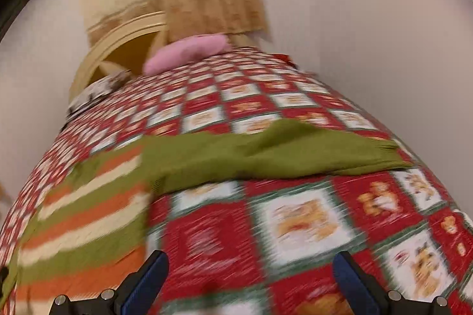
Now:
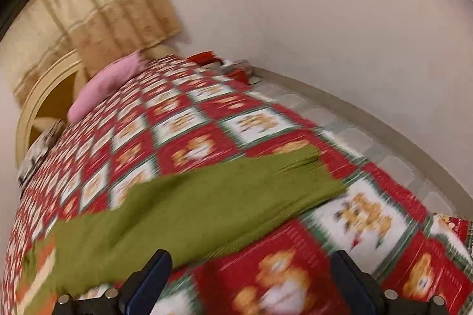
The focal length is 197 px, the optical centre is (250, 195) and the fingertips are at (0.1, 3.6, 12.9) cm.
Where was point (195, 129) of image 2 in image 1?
[310, 107]
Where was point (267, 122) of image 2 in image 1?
[360, 121]
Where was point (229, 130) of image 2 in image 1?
[336, 116]
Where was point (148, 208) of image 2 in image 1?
[288, 138]
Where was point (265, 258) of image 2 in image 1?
[373, 182]
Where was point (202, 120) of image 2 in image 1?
[313, 103]
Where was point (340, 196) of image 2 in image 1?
[407, 170]
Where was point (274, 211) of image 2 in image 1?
[376, 162]
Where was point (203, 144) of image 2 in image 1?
[321, 117]
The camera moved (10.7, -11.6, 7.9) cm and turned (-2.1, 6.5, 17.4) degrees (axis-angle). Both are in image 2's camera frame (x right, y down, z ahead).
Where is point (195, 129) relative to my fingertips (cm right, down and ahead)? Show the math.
Match in image 1: (310, 107)
Lens distortion: too large to triangulate
Depth by eye ≈ 29.1 cm
Right of the camera ≈ -8.7 cm
Down from the camera ≈ -10.4 cm
Offset = (right, down, depth) - fingertips = (-8.7, -10.4, 29.1) - (0.1, 3.6, 12.9) = (-8.8, -14.0, 16.2) cm
Between the fingers? no
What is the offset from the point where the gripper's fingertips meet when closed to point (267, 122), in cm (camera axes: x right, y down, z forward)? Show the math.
Match in image 1: (360, 121)
Lens distortion: too large to triangulate
Depth by eye ≈ 27.9 cm
Right of the camera ≈ 2.6 cm
Down from the camera ≈ -10.9 cm
Offset = (right, down, depth) - fingertips = (2.6, -10.9, 27.9) - (0.1, 3.6, 12.9) = (2.5, -14.5, 15.0) cm
Between the fingers? no
